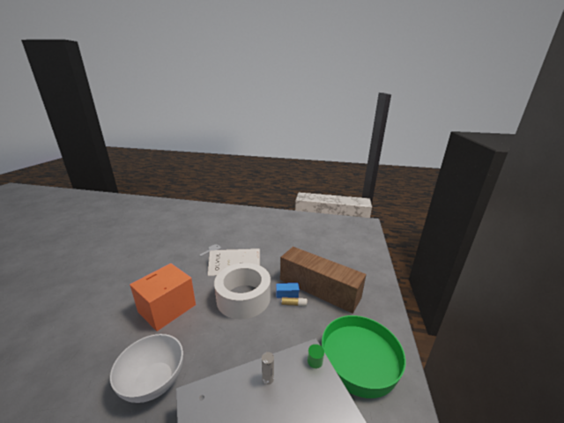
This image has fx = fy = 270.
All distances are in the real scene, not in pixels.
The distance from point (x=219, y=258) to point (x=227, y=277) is 0.098 meters.
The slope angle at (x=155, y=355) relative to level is 46 deg.
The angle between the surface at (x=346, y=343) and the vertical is 90 deg.
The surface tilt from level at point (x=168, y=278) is 0 deg.
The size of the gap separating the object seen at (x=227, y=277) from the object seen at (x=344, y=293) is 0.038 meters.
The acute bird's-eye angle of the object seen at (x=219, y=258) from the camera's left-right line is 5 deg.
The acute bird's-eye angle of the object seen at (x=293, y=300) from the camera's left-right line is 3 deg.
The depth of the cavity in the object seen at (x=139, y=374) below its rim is 0.038 meters.
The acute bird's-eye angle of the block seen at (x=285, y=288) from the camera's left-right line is 4 deg.
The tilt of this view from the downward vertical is 64 deg.
